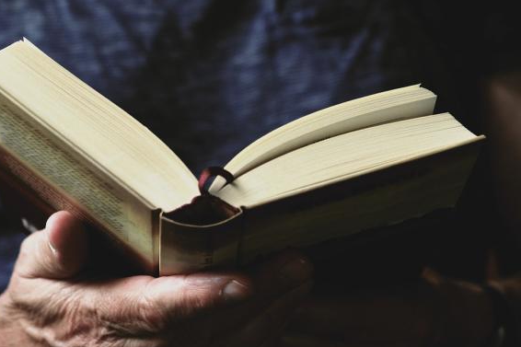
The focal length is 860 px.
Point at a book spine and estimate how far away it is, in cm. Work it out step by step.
Position in the image: (199, 245)
Endpoints: (159, 251), (241, 237)
Span in pixels = √((241 - 159)² + (251 - 237)²) = 83 px
Actual span ≈ 4.0 cm
Distance from the camera = focal length × actual span / span in pixels = 860 × 4.0 / 83 = 41.4 cm
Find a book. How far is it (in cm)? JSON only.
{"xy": [225, 198], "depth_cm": 41.4}
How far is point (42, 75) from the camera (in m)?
0.437
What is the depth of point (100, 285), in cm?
46.9
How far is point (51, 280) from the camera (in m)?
0.484
